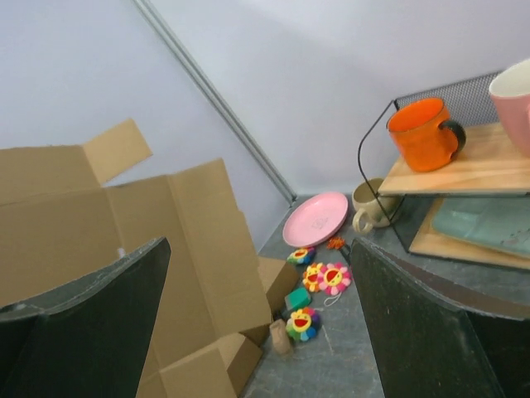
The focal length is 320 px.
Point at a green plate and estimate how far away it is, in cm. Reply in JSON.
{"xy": [493, 223], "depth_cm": 53.2}
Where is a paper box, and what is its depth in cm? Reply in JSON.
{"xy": [67, 225], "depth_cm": 27.7}
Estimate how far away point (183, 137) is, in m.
0.91
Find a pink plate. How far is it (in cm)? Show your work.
Position in the image: (313, 223)
Opposite edges: (285, 241), (346, 200)
Size in the image = √((346 - 285)² + (241 - 200)²) = 73 px
True size ≈ 19.5 cm
Depth = focal length × true size / size in the image = 320 × 19.5 / 73 = 85.5 cm
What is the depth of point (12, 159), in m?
0.26
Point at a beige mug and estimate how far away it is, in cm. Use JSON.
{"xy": [368, 211], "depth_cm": 68.0}
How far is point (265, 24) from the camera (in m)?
0.69
